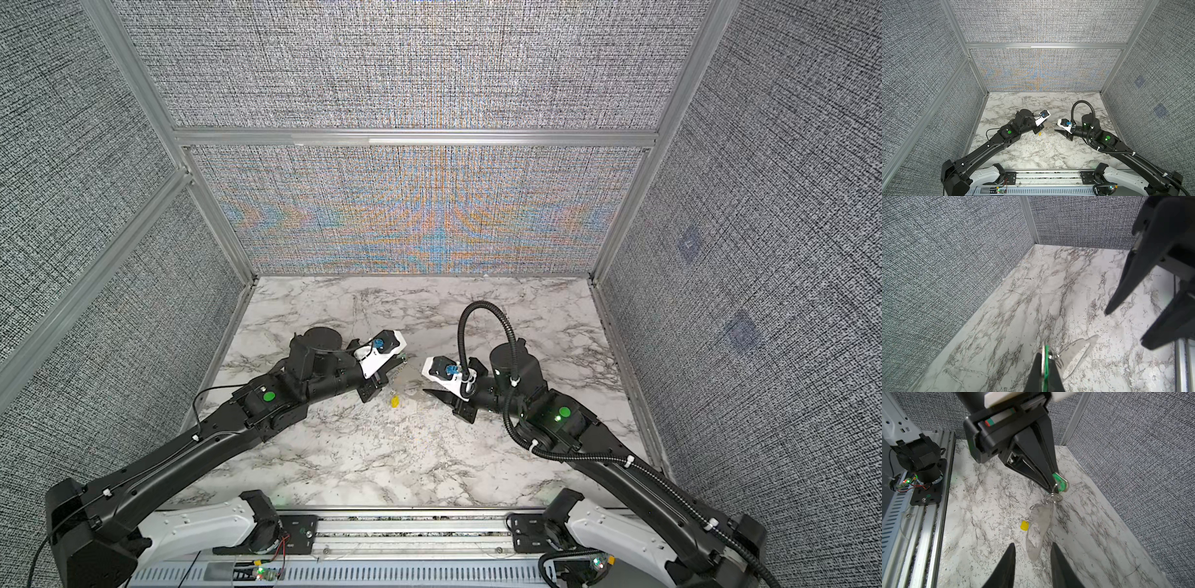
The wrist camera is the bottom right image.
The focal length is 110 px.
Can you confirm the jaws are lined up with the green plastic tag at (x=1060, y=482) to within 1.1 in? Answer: nope
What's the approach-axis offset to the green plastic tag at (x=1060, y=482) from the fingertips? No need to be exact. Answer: roughly 2 in
